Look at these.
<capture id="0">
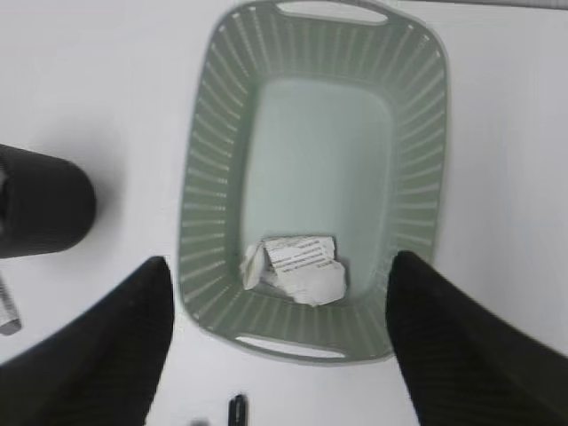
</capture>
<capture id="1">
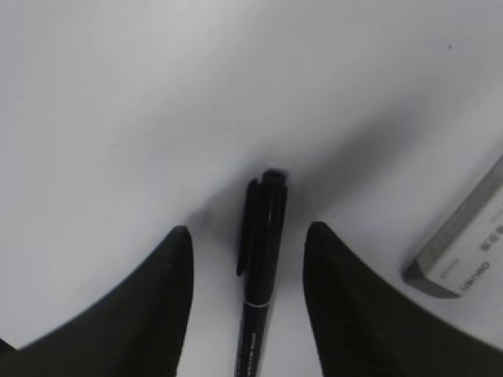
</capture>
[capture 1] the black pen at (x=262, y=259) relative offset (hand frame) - Right 0.005 metres / down 0.006 metres / forward 0.006 metres.
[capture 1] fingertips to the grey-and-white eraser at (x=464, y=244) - Right 0.065 metres / up 0.005 metres / back 0.004 metres.
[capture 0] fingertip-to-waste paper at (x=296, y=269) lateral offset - Right 0.014 metres.
